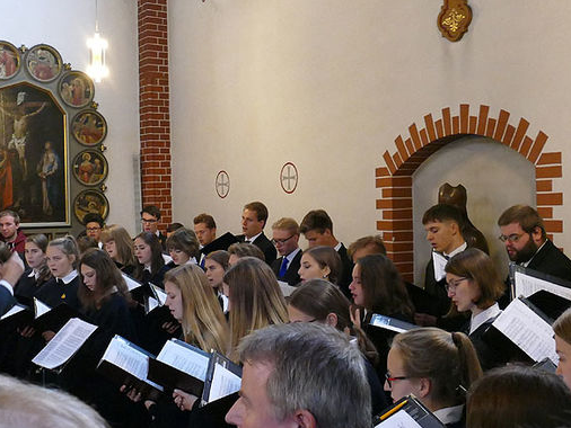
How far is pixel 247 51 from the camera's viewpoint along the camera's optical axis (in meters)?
10.5

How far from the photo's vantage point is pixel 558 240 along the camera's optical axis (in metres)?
6.63

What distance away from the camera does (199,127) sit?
11.6 m

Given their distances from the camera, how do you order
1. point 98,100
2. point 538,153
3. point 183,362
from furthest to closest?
1. point 98,100
2. point 538,153
3. point 183,362

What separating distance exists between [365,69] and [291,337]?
675 cm

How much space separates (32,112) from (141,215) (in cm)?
212

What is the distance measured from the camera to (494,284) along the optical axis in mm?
4565

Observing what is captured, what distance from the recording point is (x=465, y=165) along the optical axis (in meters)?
7.80

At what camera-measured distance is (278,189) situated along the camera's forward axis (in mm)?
9974

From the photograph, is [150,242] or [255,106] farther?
[255,106]

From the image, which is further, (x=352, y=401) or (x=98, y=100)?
(x=98, y=100)

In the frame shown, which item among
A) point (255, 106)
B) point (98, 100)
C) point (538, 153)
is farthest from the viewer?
point (98, 100)

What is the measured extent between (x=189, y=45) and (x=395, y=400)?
9373 mm

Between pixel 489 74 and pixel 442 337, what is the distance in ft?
15.2

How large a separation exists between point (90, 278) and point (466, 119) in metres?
3.59

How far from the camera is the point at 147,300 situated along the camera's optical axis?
21.9ft

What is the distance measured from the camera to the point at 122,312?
562 centimetres

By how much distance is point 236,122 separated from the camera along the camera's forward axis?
10779mm

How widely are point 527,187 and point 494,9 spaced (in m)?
1.53

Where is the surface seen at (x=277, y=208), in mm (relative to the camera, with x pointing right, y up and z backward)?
(-102, 60, -10003)

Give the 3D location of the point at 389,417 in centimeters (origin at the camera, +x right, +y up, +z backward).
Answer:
(31, -60, -251)

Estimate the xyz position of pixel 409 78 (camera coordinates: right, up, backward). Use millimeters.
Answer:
(1166, 1285, -8061)

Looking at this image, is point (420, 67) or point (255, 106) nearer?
point (420, 67)
